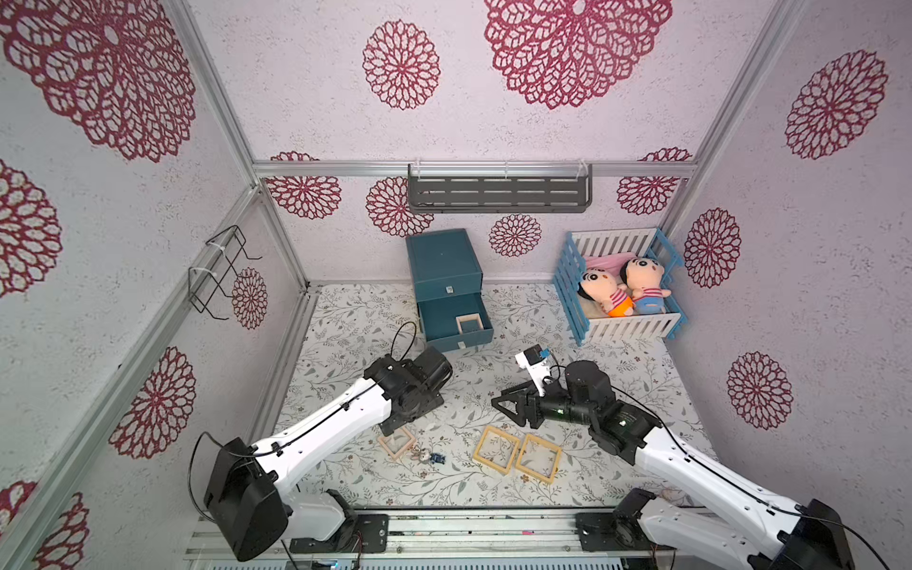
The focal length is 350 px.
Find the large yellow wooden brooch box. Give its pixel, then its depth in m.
(498, 449), 0.875 m
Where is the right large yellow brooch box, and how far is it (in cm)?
(536, 456), 86.3 cm
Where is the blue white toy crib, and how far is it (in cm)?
(617, 284), 108.0 cm
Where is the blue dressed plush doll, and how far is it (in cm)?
(641, 275), 104.1 cm
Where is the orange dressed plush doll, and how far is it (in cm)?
(614, 299), 104.3 cm
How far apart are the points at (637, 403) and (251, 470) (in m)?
0.60
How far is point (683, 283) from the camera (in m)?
1.05
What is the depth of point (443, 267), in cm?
96.8
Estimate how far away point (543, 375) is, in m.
0.67
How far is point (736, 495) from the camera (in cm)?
45.1
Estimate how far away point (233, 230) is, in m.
0.85
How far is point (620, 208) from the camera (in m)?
1.08
